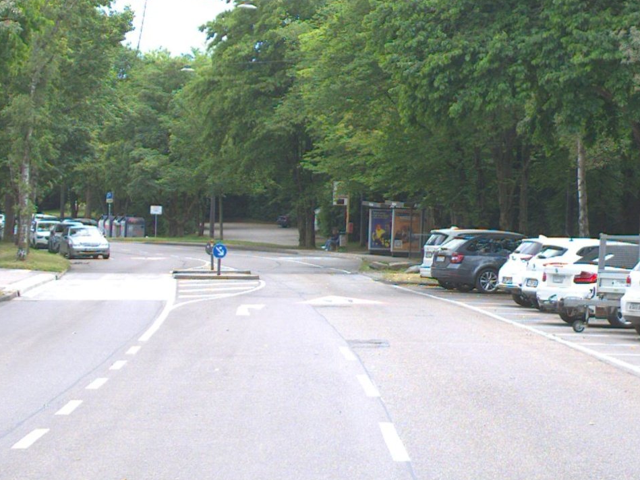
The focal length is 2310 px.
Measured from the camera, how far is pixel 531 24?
2154 inches

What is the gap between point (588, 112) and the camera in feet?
175

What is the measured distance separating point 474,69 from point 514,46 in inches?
51.4

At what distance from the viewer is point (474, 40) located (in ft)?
178

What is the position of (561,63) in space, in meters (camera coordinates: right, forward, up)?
(5.57, 53.24, 4.06)

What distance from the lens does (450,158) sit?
76.8 meters

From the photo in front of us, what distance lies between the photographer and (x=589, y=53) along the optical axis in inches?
2094

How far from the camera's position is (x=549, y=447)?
16.8m

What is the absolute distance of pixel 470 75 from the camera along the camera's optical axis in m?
54.2

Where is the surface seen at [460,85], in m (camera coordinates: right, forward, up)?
(3.30, 54.36, 3.62)

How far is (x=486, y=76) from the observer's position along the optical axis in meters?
57.5

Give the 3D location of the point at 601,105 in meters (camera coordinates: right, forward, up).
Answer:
(6.50, 53.19, 3.09)

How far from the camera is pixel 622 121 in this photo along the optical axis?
6292 centimetres
